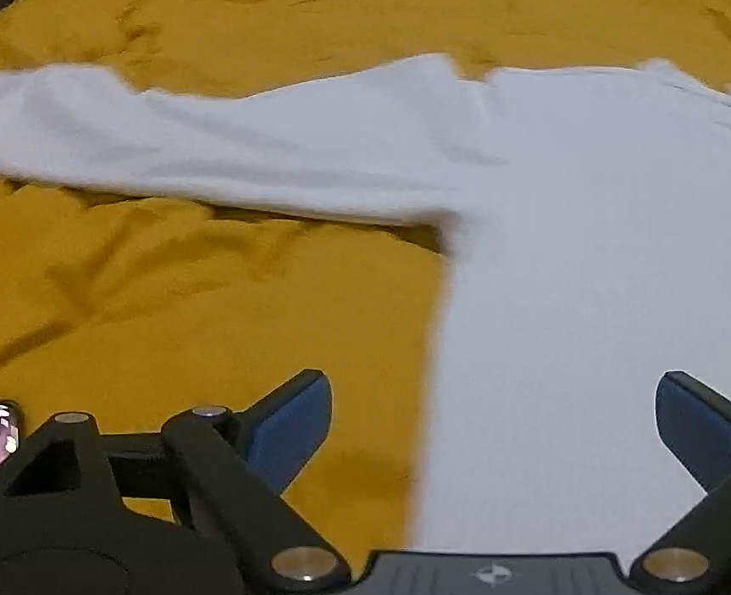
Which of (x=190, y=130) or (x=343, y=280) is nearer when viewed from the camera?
(x=343, y=280)

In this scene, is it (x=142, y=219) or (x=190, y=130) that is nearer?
(x=142, y=219)

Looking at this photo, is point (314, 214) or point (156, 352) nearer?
point (156, 352)

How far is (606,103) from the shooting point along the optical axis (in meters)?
0.483

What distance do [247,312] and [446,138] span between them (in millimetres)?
197

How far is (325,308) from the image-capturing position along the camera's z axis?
0.324 m

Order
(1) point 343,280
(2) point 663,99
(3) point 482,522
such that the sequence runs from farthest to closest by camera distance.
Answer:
(2) point 663,99 → (1) point 343,280 → (3) point 482,522

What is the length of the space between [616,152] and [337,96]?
0.709 ft

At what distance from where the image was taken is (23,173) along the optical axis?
385 millimetres

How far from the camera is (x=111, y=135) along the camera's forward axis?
41.0 cm

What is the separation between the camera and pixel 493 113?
1.524ft

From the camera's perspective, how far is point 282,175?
38.9 cm

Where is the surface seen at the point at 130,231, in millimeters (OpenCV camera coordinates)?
(-143, -36, 359)

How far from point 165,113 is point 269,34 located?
0.163 m

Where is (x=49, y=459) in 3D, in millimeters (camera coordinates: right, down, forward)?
(-51, 26, 89)

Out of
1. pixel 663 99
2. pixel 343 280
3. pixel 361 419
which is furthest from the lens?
pixel 663 99

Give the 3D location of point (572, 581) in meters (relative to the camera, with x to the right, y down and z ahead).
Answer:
(0.020, 0.030, 0.058)

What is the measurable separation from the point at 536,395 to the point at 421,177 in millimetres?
176

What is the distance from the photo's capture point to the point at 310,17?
0.578 m

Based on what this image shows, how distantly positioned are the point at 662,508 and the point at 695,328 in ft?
0.375

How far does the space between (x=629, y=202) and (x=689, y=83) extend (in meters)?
0.236

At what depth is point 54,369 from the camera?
284 millimetres

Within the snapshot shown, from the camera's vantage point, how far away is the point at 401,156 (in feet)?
1.354
